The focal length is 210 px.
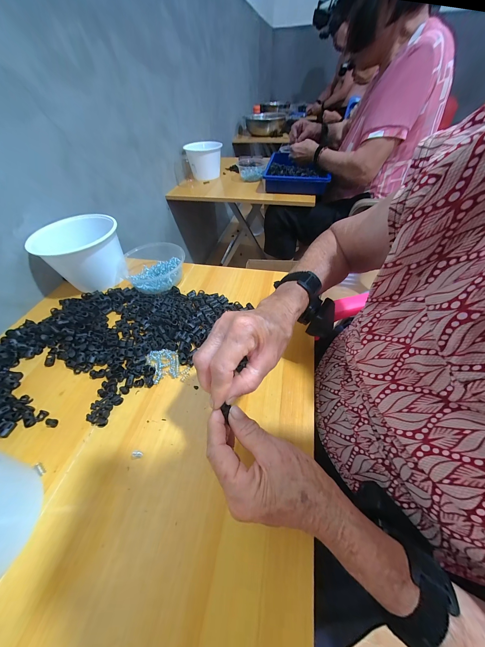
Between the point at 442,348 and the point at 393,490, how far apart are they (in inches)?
7.01

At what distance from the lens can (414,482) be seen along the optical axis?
0.693ft

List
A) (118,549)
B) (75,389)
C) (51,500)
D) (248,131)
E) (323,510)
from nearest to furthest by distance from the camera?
(323,510)
(118,549)
(51,500)
(75,389)
(248,131)

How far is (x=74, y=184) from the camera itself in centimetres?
52.2

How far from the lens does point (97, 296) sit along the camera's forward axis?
0.450 metres

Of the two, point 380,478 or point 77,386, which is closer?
point 380,478

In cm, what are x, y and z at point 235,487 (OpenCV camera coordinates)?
(-0.6, 12.8, 16.7)

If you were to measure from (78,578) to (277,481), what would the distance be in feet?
0.745

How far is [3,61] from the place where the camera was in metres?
0.363

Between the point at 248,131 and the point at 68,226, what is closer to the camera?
the point at 68,226

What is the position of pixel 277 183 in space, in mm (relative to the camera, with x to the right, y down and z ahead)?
(130, -517, 789)

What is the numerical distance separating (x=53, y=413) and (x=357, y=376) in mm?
431

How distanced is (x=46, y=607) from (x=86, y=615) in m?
0.039

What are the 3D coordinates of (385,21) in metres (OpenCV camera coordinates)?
(0.371, -0.783, 0.553)

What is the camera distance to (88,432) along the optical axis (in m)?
0.294

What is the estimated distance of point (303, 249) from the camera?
0.953 m

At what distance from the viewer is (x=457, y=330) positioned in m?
0.169

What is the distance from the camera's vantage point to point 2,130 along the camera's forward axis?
38.6 cm

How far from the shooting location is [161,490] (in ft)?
0.821

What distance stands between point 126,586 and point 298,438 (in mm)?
223

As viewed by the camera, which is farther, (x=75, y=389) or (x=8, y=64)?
(x=8, y=64)

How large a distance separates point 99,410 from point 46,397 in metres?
0.100

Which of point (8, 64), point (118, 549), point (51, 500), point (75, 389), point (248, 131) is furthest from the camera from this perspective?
point (248, 131)
